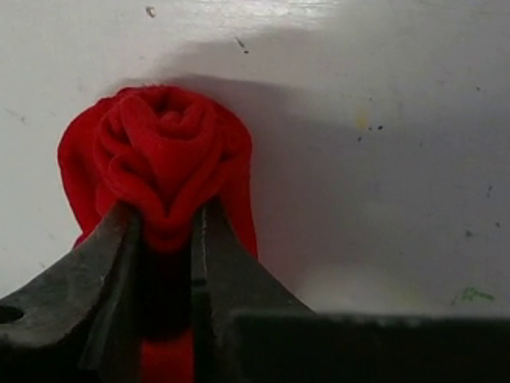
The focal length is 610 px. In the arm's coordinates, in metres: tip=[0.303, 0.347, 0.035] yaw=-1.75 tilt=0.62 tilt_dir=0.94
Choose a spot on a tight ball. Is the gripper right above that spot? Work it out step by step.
Tight ball: pixel (157, 147)
Spot straight below the gripper: (220, 154)
Gap right in the picture ~ 0.001 m
Gap up in the picture ~ 0.022 m
Picture right, in the arm's axes = (cos(yaw), sin(yaw)) = (cos(-1.75), sin(-1.75)) = (-0.178, -0.984)
Picture up, in the arm's axes = (-sin(yaw), cos(yaw)) = (0.984, -0.178)
Move = gap right * picture right + gap up * picture up = 0.001 * (-0.178, -0.984) + 0.022 * (0.984, -0.178) = (0.021, -0.005) m
Target = tip + move = (0.303, 0.347) + (0.021, -0.005) = (0.324, 0.342) m
Length of the move = sqrt(0.021**2 + (-0.005)**2) = 0.022 m
Lined up (within 0.02 m)? 0.022 >= 0.02, so no
